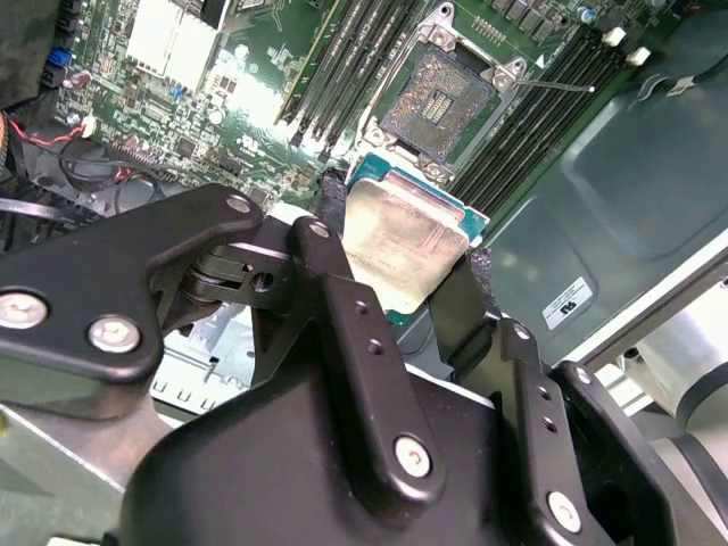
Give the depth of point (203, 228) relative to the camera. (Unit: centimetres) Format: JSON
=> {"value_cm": 9.1}
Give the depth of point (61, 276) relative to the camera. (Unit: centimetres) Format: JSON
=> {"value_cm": 6.5}
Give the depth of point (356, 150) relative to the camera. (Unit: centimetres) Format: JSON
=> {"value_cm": 30.8}
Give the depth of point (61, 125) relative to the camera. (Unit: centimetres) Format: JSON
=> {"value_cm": 30.5}
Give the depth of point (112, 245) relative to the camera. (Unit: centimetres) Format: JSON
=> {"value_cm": 7.5}
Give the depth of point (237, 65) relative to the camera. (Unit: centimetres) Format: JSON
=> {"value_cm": 28.0}
